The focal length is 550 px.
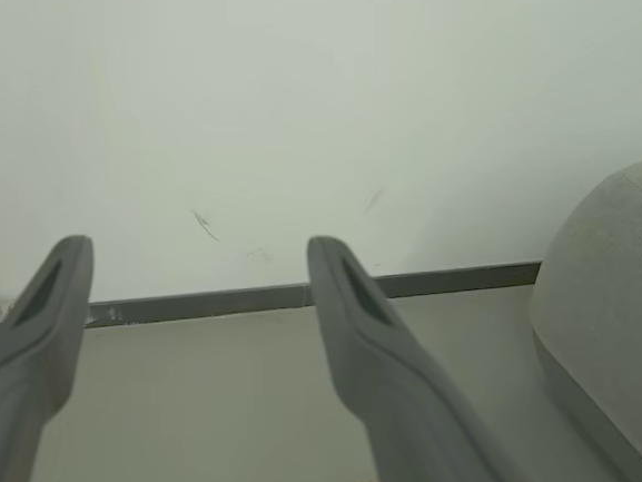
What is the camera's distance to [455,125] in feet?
2.784

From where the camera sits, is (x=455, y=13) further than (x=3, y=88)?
Yes

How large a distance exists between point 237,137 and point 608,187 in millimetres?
457

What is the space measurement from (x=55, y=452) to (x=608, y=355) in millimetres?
658

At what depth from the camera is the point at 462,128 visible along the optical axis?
85.3 cm

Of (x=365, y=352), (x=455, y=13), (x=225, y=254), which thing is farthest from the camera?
(x=225, y=254)

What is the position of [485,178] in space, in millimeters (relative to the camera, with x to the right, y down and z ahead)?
(254, -99, 912)

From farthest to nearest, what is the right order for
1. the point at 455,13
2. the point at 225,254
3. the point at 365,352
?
the point at 225,254 → the point at 455,13 → the point at 365,352

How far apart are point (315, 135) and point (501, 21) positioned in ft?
0.955

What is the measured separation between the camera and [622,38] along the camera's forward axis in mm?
835

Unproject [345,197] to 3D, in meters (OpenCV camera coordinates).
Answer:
(0.036, -0.068, 0.868)

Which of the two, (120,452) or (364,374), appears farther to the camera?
(120,452)

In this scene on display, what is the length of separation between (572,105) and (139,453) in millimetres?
795

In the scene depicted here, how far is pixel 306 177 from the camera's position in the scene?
83.2 centimetres

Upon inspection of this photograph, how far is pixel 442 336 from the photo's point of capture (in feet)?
3.017

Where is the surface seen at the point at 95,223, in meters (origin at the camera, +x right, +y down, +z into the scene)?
(-0.339, -0.026, 0.775)

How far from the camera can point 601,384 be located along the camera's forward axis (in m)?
0.660

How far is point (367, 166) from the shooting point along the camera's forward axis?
849 millimetres

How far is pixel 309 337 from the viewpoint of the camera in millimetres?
892

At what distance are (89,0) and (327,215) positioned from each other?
468 mm

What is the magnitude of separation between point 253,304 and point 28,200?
0.401 meters

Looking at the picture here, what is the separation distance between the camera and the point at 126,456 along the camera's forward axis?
0.668 meters

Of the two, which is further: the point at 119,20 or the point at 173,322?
the point at 173,322
